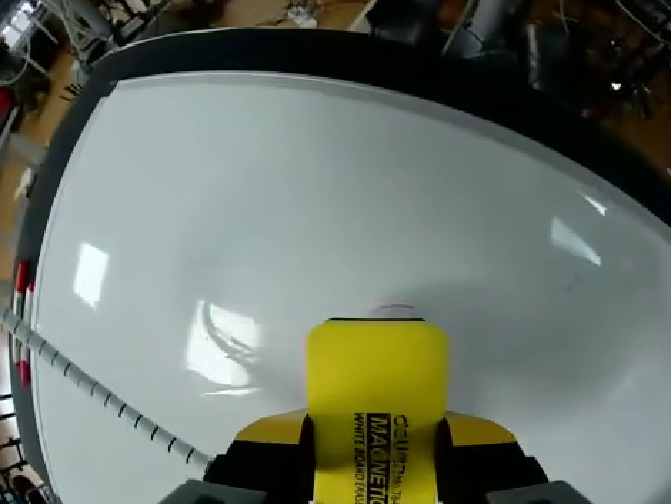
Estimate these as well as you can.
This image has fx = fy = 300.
(1) What distance separates pixel (246, 417) from the eraser at (379, 379)?
Solution: 12 centimetres
(2) The eraser at (379, 379) or pixel (506, 154): which one is nearer the camera?
Solution: the eraser at (379, 379)
(3) How far off is pixel (310, 102) from whoever took this picture?
Solution: 20 centimetres
(4) depth of pixel (182, 463)
Solution: 17 centimetres
(5) Camera distance of pixel (183, 300)?
Solution: 18 centimetres
